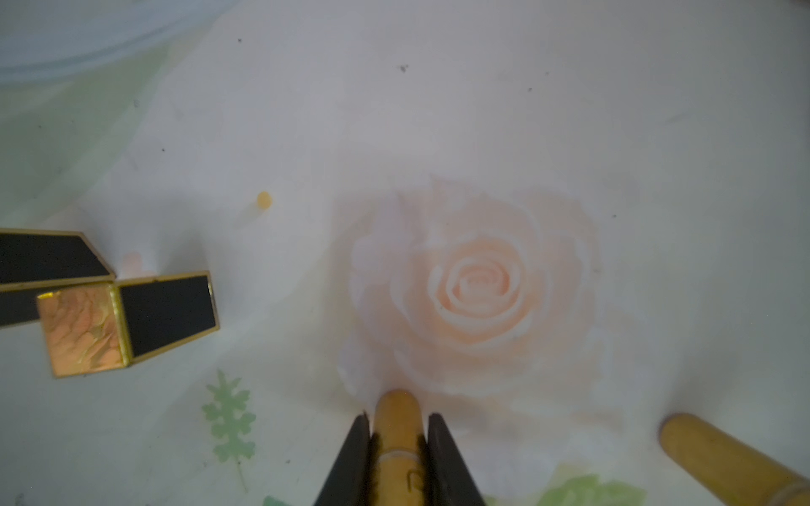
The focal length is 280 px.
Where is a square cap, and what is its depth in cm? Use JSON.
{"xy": [128, 325], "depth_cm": 8.0}
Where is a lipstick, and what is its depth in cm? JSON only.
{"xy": [397, 408], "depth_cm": 10.1}
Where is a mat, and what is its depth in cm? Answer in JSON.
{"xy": [570, 110], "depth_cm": 10.3}
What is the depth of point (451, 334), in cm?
11.0
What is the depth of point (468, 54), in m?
0.103
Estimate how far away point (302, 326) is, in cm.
11.3
